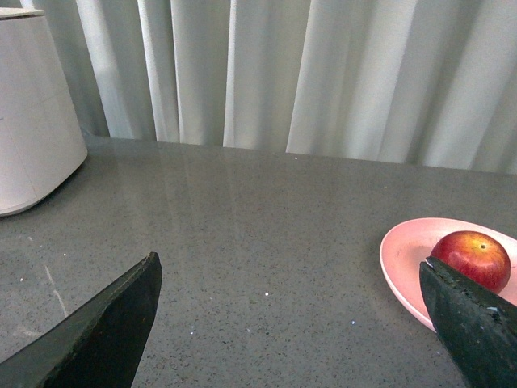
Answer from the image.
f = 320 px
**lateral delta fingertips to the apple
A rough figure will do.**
9 inches to the right.

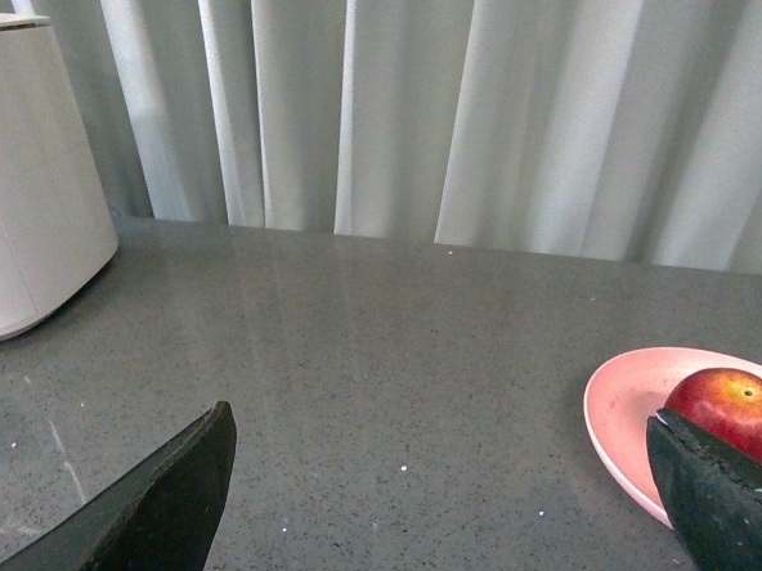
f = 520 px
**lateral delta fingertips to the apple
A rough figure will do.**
9 inches to the right.

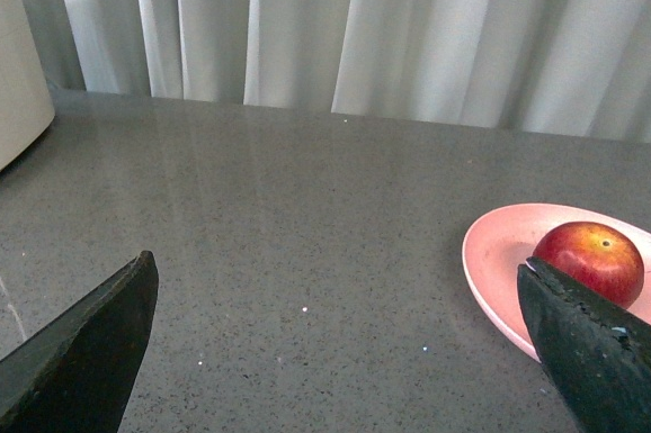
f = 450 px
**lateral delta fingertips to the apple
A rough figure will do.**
9 inches to the right.

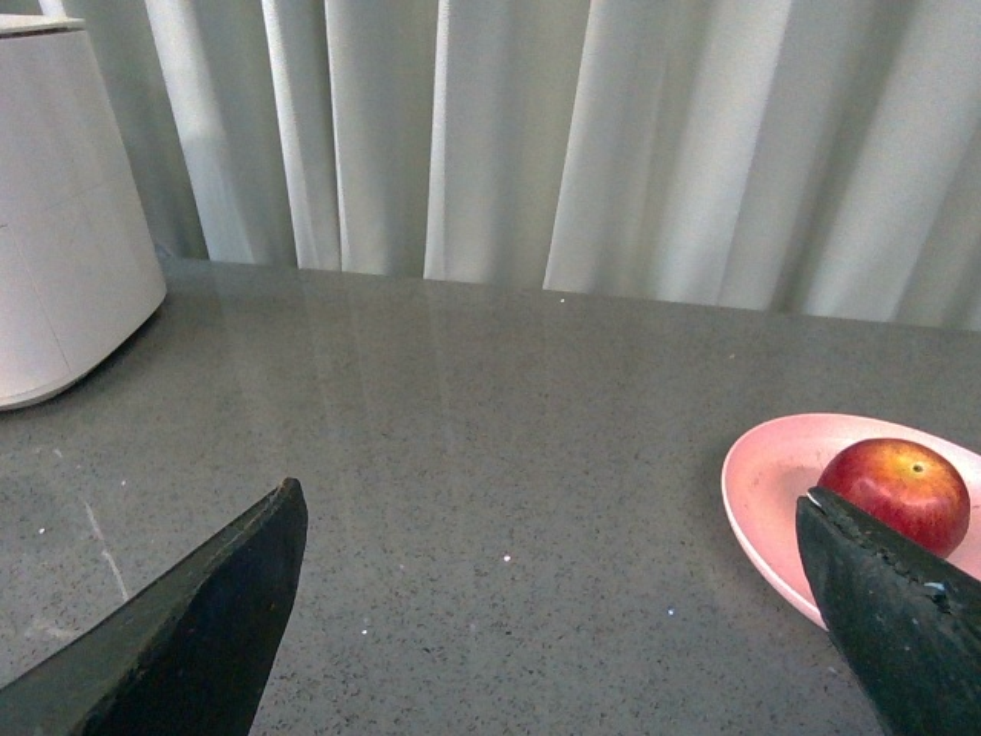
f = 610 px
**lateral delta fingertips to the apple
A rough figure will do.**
9 inches to the right.

